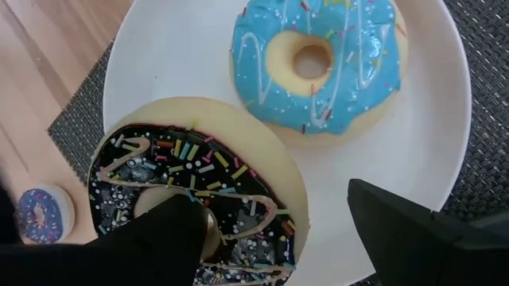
(1) Using the camera on my hand, how far up or down is the blue donut at (319, 64) from where I point in mm? Just the number. Positive means up.
Solution: 49
(2) From the wrist camera, does the blue donut at (319, 64) show up left or right of the gripper?
Solution: right
(3) Is the white plate at (434, 151) further left than the gripper is? Yes or no?
Solution: No.
